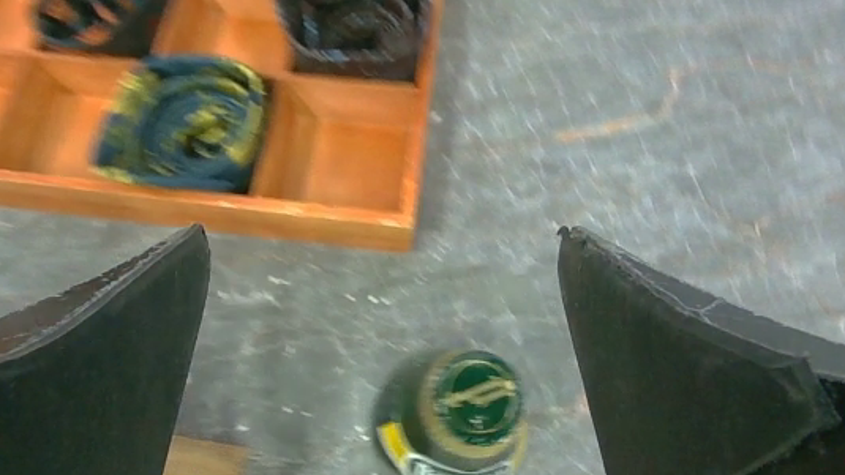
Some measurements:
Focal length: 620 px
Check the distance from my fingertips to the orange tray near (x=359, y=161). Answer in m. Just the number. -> 0.253
